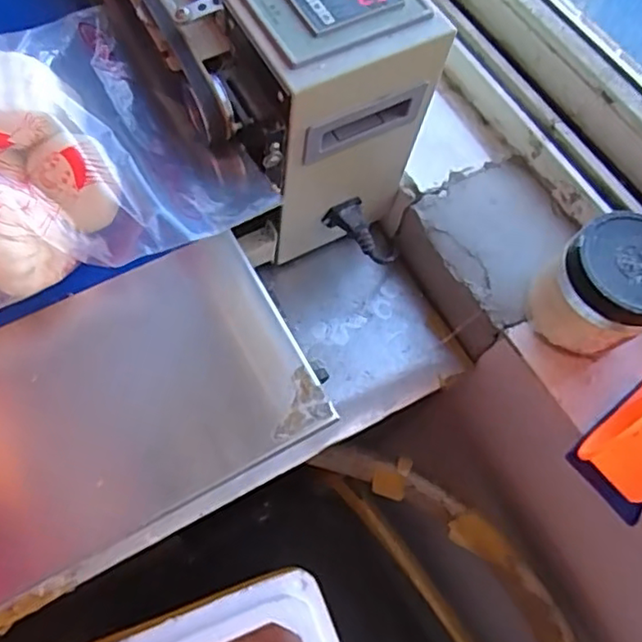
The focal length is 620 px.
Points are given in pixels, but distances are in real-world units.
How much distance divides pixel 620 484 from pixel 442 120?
363 mm

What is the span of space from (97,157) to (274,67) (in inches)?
5.21

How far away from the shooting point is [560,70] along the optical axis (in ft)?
1.971

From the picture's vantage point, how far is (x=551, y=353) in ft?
1.816

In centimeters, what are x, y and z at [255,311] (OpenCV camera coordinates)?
(-4.7, -0.8, 43.8)

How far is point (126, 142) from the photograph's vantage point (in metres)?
0.416

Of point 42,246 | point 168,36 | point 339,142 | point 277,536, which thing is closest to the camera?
point 42,246

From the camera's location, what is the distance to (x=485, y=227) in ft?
1.945

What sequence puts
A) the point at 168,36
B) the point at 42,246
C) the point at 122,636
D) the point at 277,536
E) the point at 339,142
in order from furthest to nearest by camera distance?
the point at 277,536, the point at 122,636, the point at 339,142, the point at 168,36, the point at 42,246

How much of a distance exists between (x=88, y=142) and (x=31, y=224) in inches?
2.81

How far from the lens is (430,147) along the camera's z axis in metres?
0.610

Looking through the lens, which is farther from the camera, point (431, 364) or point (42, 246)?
point (431, 364)

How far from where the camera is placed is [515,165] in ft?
2.028

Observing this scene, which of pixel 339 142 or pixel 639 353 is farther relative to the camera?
pixel 639 353

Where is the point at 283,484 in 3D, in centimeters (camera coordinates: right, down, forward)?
(-5.6, 22.2, 89.6)

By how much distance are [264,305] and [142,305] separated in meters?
0.095

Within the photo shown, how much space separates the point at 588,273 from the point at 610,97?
0.214 m

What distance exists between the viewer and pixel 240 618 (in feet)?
1.839

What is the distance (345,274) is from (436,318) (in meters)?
0.097

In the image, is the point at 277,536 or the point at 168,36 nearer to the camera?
the point at 168,36

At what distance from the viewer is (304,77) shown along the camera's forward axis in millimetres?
383

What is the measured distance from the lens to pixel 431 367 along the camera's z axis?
1.975 feet

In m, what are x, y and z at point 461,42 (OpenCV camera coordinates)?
(0.148, -0.295, 0.642)
